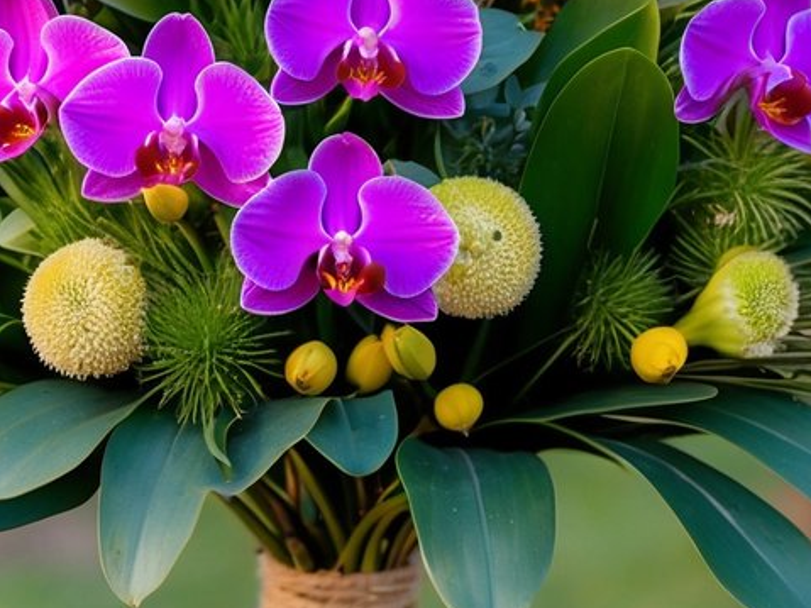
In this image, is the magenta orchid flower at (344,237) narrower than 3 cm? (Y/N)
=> N
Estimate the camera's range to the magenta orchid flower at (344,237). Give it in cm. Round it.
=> 108
